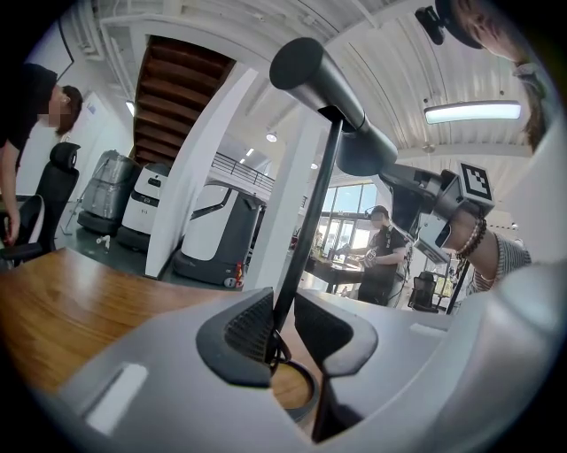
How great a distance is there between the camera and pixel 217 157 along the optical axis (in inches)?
211.53

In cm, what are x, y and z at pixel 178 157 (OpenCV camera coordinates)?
(-77.2, -49.4, 77.3)

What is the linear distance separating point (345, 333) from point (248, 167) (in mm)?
6836

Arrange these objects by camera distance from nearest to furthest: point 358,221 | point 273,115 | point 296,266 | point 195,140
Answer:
point 296,266 → point 195,140 → point 273,115 → point 358,221

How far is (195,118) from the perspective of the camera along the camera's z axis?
54.73 inches

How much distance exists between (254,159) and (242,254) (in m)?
6.061

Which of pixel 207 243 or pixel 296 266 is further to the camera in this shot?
pixel 207 243

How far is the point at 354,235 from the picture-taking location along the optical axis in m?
5.708

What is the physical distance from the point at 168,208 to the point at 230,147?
6.029 m

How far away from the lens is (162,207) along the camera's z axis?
0.767 m

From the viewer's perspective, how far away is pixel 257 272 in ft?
3.383

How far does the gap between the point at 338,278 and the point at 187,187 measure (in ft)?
5.691

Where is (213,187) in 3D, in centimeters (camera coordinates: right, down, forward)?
(-67.8, -36.5, 117.7)

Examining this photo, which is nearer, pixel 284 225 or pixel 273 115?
pixel 284 225

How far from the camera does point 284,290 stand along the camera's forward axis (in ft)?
0.322

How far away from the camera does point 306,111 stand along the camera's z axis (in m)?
1.145

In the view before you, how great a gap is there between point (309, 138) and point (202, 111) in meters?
1.659

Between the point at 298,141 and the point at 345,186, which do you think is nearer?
the point at 298,141

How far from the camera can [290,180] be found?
3.477 feet

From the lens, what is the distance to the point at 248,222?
1343mm

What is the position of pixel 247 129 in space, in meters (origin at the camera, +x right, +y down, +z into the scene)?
(-1.605, -4.279, 5.139)

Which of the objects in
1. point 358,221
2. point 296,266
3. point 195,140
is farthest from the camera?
point 358,221

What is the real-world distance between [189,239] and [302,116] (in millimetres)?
1694
